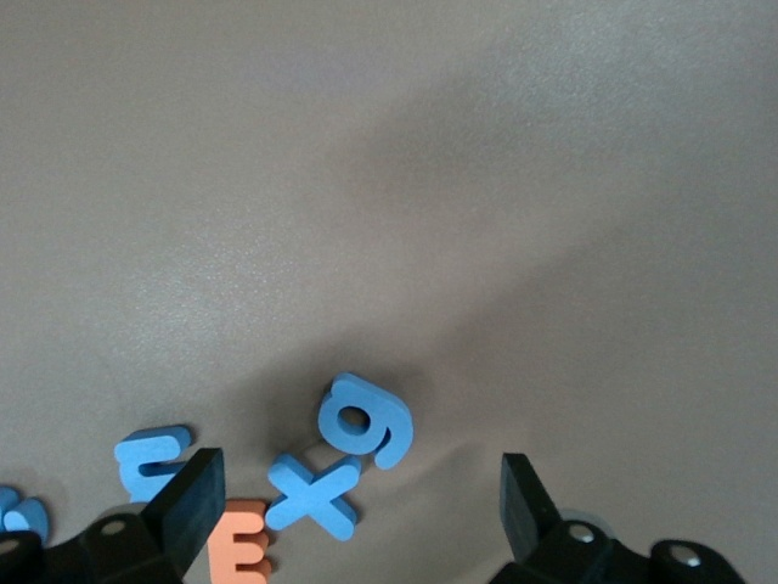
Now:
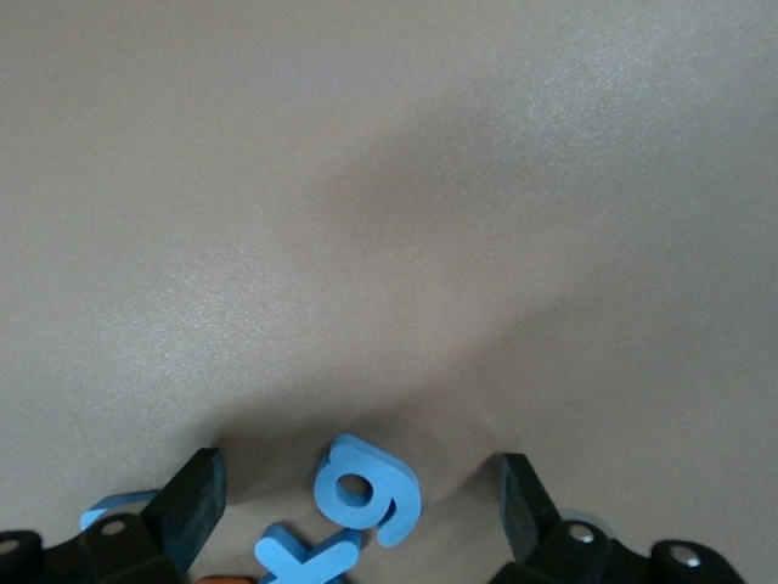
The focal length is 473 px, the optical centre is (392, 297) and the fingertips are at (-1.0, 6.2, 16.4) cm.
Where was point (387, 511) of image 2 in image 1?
[383, 439]
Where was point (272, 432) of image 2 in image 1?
[280, 371]
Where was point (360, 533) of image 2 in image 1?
[360, 458]
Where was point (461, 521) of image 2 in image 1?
[450, 448]
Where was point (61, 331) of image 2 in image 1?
[87, 285]
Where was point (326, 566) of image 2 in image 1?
[331, 487]
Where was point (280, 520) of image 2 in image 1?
[289, 448]
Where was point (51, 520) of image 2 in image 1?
[88, 452]
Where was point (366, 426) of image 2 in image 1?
[364, 363]
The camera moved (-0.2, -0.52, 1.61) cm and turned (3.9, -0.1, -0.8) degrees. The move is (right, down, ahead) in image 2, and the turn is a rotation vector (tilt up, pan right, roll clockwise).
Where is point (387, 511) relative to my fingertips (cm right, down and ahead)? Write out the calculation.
In image 1: (383, 439)
Lens distortion: small
Corrected for the turn = (383, 439) rotated by (-3.9, 0.1, 0.8) degrees = (381, 475)
Parallax in y = 475 - 511 = -36 px
Pixels from centre = 475 - 297 = 178 px
Depth = (focal length * move down - pixels from centre * move ahead) / parallax = (473 * (-0.52) - 178 * 1.61) / (-36) = (-245.96 - 286.58) / (-36) = -532.54 / (-36) = 14.8 cm
Right of the camera = (x - centre x) * depth / focal length = (387 - 392) * 14.8 / 473 = -0.2 cm
Down from the camera = (y - centre y) * depth / focal length = (511 - 297) * 14.8 / 473 = 6.7 cm
Offset = (right, down, depth) - fingertips = (-0.2, 6.7, 14.8) - (-1.0, 6.2, 16.4) = (0.8, 0.5, -1.6) cm
Would the fingertips close on that exact spot? yes
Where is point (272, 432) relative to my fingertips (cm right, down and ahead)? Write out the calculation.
In image 1: (280, 371)
Lens distortion: small
Corrected for the turn = (280, 371) rotated by (-3.9, 0.1, 0.8) degrees = (278, 403)
Parallax in y = 403 - 432 = -29 px
Pixels from centre = 403 - 297 = 106 px
Depth = (focal length * move down - pixels from centre * move ahead) / parallax = (473 * (-0.52) - 106 * 1.61) / (-29) = (-245.96 - 170.66) / (-29) = -416.62 / (-29) = 14.4 cm
Right of the camera = (x - centre x) * depth / focal length = (272 - 392) * 14.4 / 473 = -3.7 cm
Down from the camera = (y - centre y) * depth / focal length = (432 - 297) * 14.4 / 473 = 4.1 cm
Offset = (right, down, depth) - fingertips = (-3.7, 4.1, 14.4) - (-1.0, 6.2, 16.4) = (-2.7, -2.1, -2.0) cm
Would the fingertips close on that exact spot? no
